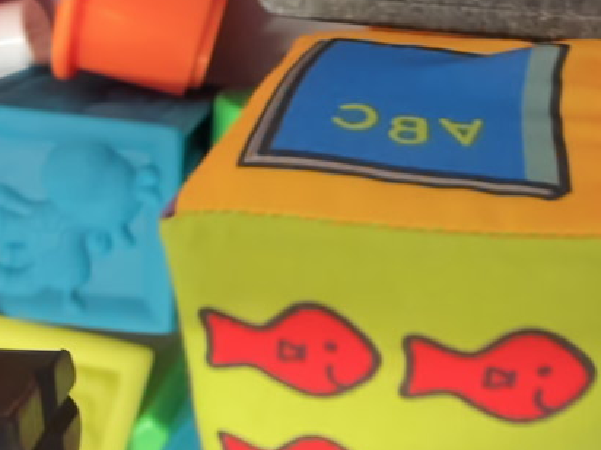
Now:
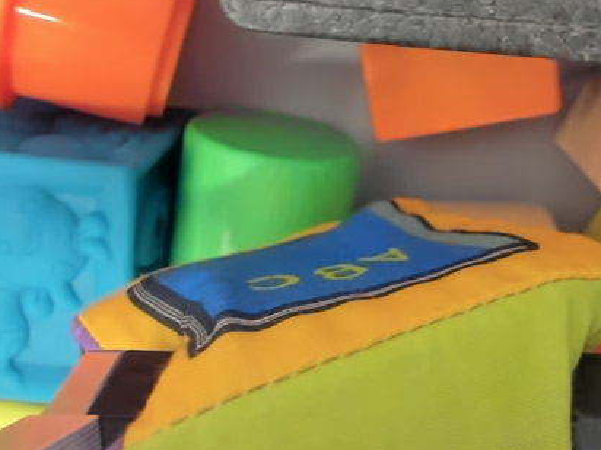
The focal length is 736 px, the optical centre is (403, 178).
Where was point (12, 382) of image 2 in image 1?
[75, 309]
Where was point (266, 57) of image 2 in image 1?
[285, 41]
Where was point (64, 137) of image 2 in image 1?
[120, 105]
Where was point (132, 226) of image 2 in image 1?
[179, 177]
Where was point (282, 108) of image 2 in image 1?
hidden
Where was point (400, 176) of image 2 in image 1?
hidden
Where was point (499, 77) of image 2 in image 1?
hidden
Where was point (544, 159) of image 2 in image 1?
hidden
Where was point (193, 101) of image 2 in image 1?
[221, 79]
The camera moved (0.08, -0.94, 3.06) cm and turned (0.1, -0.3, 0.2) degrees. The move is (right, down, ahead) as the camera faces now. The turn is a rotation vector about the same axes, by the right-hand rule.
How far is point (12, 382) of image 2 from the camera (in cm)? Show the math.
In image 1: (75, 309)
Lens distortion: small
Corrected for the turn = (75, 309) rotated by (-0.1, 0.3, -0.2) degrees = (80, 311)
Disparity in y = 311 - 382 = -71 px
Pixels from centre = 311 - 178 = 133 px
Depth = (focal length * move down - pixels from centre * move ahead) / disparity = (736 * (-0.94) - 133 * 3.06) / (-71) = (-691.84 - 406.98) / (-71) = -1098.82 / (-71) = 15.5 cm
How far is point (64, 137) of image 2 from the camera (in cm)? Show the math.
In image 1: (120, 105)
Lens distortion: small
Corrected for the turn = (120, 105) rotated by (-0.1, 0.3, -0.2) degrees = (124, 107)
Disparity in x = 124 - 64 = 60 px
Pixels from centre = 124 - 403 = -279 px
Depth = (focal length * move right - pixels from centre * move ahead) / disparity = (736 * 0.08 - (-279) * 3.06) / 60 = (58.88 - (-853.74)) / 60 = 912.62 / 60 = 15.2 cm
